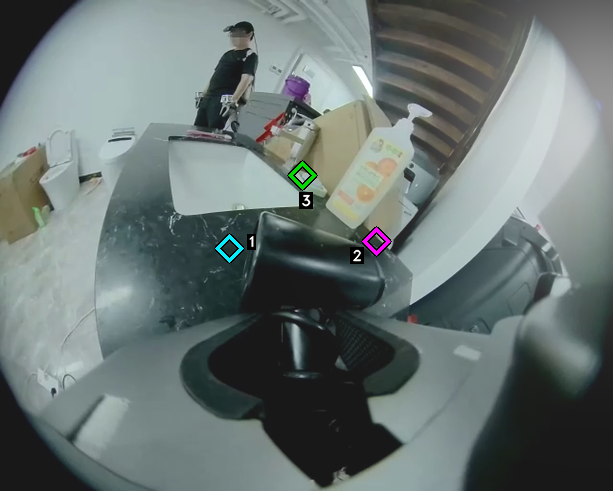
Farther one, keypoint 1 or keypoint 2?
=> Keypoint 2 is the more distant one.
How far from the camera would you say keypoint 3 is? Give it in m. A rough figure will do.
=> 0.42 meters or so.
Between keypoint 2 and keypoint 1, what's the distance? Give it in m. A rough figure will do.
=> 0.35 meters or so.
